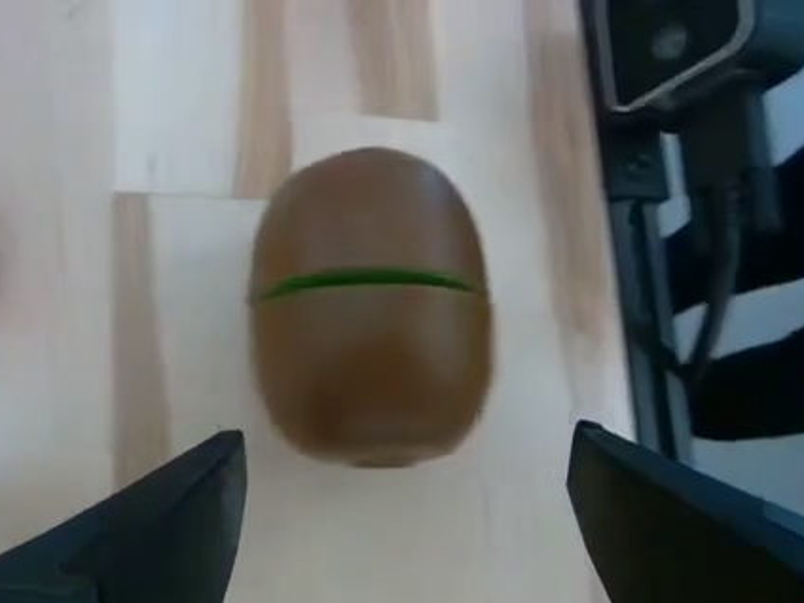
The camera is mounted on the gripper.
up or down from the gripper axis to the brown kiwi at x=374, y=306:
up
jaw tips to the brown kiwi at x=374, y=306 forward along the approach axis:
1.1 cm
